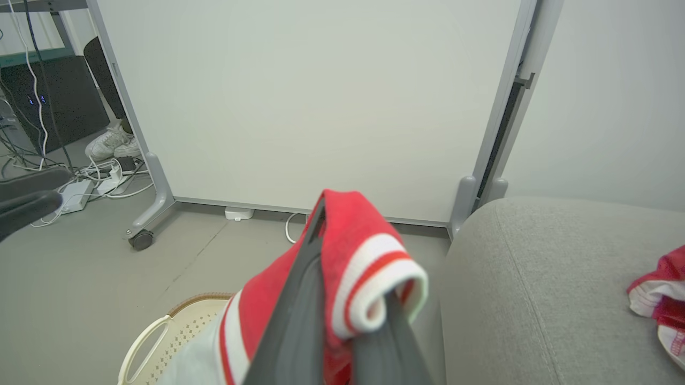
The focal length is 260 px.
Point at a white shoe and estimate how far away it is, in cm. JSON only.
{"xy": [100, 147], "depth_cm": 131.2}
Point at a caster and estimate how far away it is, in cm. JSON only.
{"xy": [141, 241], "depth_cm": 77.1}
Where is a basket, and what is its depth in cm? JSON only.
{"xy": [189, 317], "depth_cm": 46.7}
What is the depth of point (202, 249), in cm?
78.2
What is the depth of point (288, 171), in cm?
76.0
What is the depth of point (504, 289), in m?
0.30
